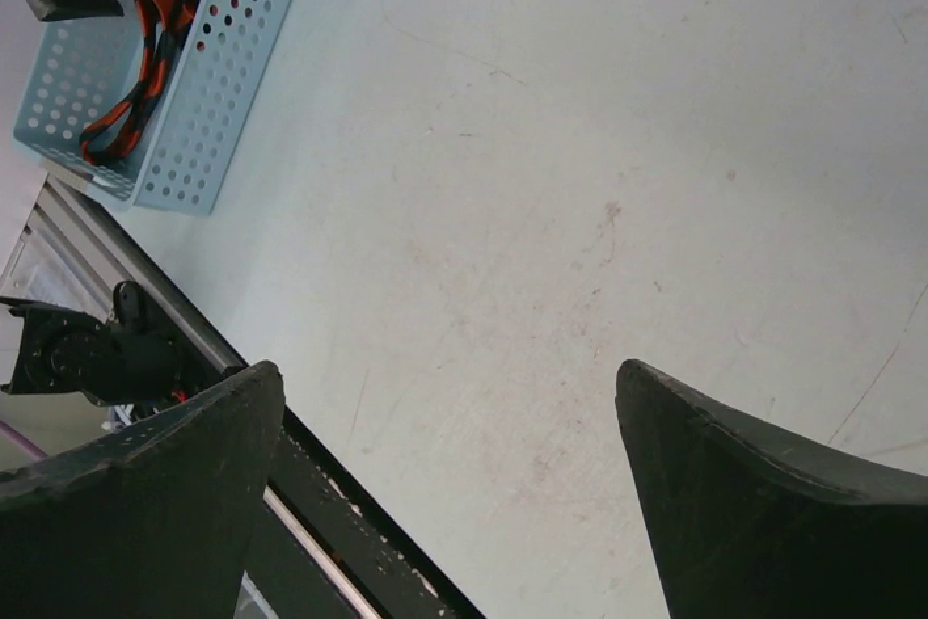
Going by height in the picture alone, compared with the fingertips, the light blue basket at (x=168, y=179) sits higher.
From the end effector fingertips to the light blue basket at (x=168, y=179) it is 16.3 in.
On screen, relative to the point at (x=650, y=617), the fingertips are higher.
